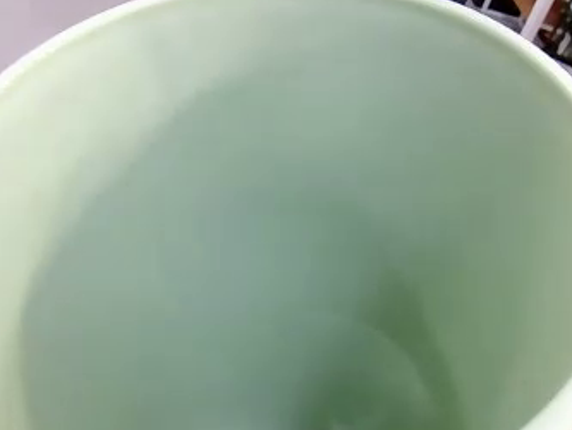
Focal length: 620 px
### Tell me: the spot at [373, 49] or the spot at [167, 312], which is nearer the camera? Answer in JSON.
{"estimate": "spot at [373, 49]"}

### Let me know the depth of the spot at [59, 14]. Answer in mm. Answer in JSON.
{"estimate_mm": 2208}

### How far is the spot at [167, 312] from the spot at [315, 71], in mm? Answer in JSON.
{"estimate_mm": 64}

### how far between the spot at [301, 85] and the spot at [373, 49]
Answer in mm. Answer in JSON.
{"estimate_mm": 17}

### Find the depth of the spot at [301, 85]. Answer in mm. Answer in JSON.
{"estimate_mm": 123}

